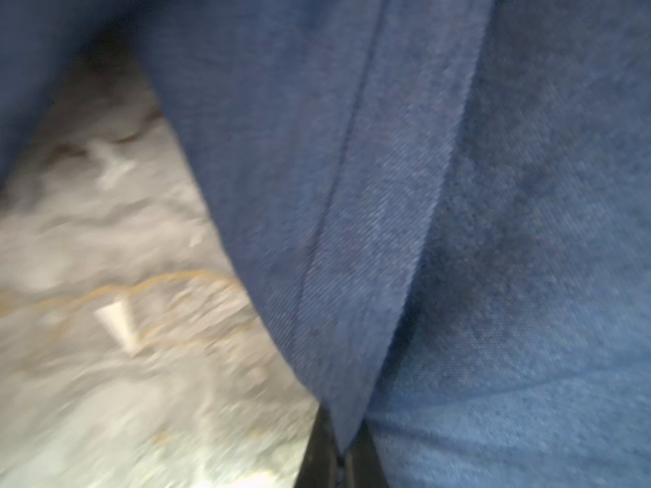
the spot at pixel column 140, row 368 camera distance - 9.6 cm
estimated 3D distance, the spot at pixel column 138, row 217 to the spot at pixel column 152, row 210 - 0.5 cm
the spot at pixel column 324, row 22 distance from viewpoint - 7.2 cm
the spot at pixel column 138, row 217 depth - 8.9 cm
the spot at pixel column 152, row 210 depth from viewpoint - 8.8 cm
